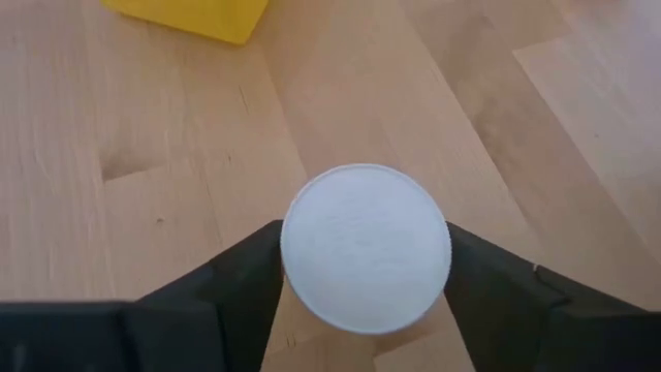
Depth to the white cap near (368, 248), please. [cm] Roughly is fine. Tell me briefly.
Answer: 10 centimeters or so.
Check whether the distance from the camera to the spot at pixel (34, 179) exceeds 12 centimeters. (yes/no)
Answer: Yes
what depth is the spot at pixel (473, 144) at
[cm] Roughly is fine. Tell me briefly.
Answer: Somewhere near 18 centimeters.
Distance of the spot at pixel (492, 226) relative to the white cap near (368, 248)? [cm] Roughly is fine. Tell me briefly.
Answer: Estimated: 10 centimeters.
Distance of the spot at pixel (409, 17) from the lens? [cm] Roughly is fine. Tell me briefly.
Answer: Roughly 22 centimeters.
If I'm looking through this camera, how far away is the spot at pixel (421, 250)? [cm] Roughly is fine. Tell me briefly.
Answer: That's 10 centimeters.
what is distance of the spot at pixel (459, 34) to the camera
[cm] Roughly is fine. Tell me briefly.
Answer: It's about 22 centimeters away.
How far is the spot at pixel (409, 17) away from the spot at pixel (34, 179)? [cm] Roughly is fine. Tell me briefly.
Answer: 24 centimeters or so.
